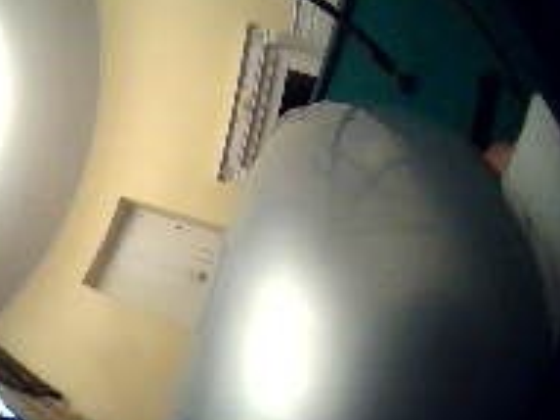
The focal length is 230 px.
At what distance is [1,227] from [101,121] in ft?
7.541

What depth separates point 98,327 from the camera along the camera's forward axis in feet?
6.540

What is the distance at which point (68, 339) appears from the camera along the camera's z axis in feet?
5.522

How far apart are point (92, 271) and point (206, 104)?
303.5 cm

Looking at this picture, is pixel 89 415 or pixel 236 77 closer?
pixel 89 415

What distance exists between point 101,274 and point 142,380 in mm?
1807

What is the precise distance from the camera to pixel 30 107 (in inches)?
60.77

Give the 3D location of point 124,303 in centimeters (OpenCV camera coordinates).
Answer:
(-200.5, 131.0, 240.5)

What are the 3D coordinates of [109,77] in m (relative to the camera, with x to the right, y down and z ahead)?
(-2.370, -2.170, 2.527)

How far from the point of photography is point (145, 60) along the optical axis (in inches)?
98.86

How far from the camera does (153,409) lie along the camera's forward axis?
1643 millimetres

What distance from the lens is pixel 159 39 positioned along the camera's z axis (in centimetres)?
243.0

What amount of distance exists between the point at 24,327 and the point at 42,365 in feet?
2.204

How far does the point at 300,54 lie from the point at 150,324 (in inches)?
154.89

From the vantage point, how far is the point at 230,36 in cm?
252.4

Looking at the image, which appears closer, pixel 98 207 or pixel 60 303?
pixel 60 303

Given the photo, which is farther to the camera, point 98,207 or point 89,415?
point 98,207

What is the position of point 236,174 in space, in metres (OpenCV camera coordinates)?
(-0.592, -0.500, 3.171)

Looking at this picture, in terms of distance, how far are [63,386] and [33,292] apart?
5.146 feet

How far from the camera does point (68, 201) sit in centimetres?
262.9

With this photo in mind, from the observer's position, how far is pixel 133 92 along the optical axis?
8.748 ft
